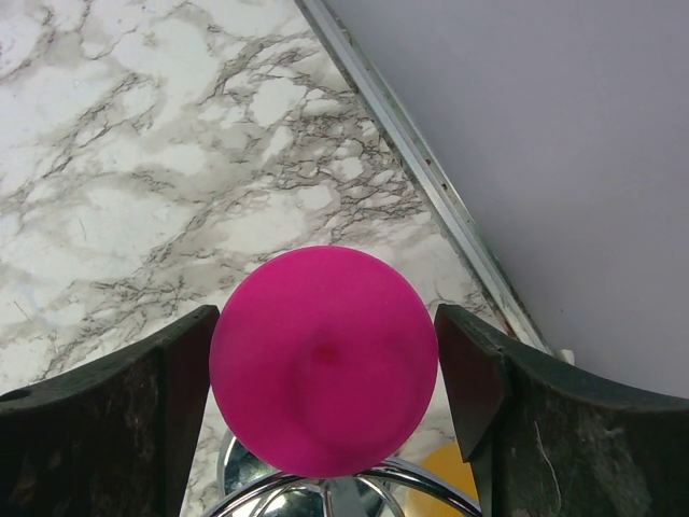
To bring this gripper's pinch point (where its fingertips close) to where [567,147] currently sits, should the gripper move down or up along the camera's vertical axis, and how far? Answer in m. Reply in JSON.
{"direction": "up", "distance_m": 0.094}

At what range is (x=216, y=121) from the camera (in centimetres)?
39.5

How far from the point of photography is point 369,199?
0.40 metres

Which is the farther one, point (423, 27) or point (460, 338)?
point (423, 27)

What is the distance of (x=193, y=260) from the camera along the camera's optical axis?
37.5cm

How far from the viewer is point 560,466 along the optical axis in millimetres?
67

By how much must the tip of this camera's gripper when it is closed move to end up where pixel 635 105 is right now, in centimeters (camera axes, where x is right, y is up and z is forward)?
(16.3, 10.2, 7.7)

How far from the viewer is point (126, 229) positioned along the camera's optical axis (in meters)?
0.37

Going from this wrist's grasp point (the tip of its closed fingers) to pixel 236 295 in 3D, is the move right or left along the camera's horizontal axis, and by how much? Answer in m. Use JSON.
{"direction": "left", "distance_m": 0.028}

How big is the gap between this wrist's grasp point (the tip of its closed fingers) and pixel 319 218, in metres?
0.25

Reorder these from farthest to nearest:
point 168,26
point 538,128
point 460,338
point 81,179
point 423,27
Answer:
point 168,26
point 81,179
point 423,27
point 538,128
point 460,338

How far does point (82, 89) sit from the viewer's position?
387mm

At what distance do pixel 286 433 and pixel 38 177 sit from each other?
376 mm

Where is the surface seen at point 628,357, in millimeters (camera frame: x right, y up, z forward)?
(229, -78, 340)

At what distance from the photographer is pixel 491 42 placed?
294 mm

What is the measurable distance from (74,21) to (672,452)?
51.8 centimetres

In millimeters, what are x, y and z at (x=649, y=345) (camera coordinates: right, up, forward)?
(225, -63, 311)

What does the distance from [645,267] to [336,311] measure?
0.814 ft

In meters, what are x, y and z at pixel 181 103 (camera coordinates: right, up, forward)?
(-0.154, 0.146, 0.394)

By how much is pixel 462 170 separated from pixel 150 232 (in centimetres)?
29.9

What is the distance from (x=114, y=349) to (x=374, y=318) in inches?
12.29

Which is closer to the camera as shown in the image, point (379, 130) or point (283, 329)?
point (283, 329)

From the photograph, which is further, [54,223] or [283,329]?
[54,223]

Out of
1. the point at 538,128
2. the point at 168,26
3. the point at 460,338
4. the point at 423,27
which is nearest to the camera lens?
the point at 460,338

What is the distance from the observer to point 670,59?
0.20 metres

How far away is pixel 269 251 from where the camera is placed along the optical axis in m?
0.38

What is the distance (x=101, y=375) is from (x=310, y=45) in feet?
1.32
